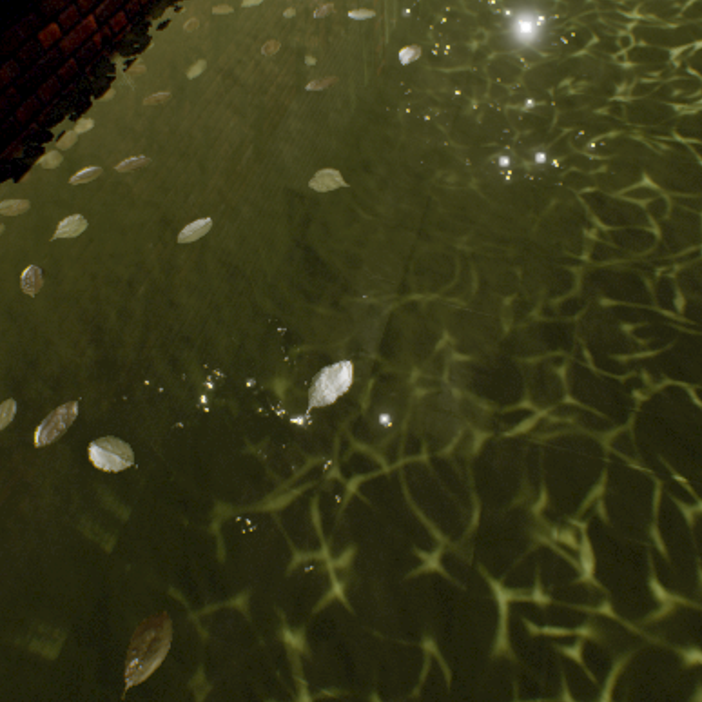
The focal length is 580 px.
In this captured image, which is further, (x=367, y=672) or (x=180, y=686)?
(x=367, y=672)

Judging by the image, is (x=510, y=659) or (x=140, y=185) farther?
(x=510, y=659)

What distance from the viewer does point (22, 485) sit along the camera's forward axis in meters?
3.40

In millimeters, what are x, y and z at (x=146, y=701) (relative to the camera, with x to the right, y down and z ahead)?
(-1487, 2442, 4306)

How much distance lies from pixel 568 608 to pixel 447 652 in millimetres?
1074

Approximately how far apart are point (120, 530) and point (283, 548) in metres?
1.33

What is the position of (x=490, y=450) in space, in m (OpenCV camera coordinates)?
(1.25, 0.88, 5.81)

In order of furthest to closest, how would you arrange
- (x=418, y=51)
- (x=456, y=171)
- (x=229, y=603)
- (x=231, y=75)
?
(x=456, y=171), (x=229, y=603), (x=231, y=75), (x=418, y=51)

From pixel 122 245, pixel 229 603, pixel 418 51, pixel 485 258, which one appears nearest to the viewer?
pixel 418 51

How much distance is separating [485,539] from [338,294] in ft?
8.80

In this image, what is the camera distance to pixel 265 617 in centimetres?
476

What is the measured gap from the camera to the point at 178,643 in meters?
4.51

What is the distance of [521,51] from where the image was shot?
913cm

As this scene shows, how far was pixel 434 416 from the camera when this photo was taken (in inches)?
231

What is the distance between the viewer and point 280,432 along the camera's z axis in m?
5.44

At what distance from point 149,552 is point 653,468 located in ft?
14.2

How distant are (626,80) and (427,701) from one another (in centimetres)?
868

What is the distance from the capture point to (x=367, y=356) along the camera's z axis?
236 inches

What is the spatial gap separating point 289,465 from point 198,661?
63.8 inches

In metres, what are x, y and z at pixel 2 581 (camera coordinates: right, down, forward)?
(-2.10, 1.36, 3.44)

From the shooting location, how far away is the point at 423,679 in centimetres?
478

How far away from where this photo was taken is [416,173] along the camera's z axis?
739 cm

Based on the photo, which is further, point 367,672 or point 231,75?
point 367,672
